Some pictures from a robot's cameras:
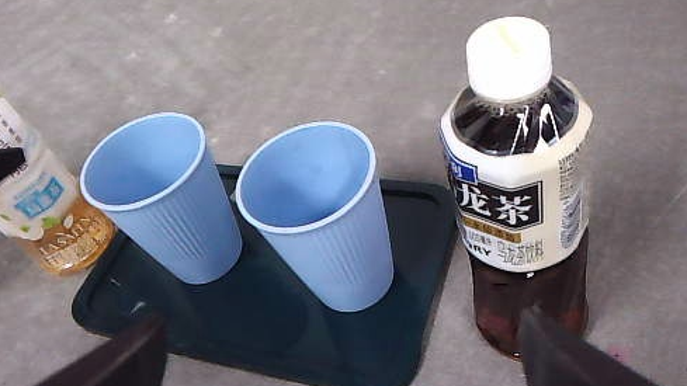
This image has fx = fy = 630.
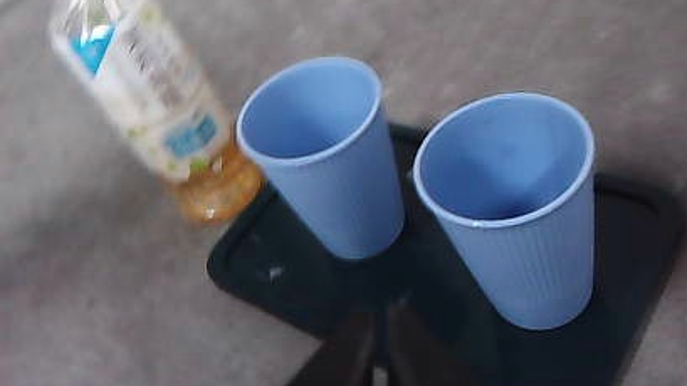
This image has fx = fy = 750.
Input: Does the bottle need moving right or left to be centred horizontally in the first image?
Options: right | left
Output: left
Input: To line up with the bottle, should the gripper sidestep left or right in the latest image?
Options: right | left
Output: left
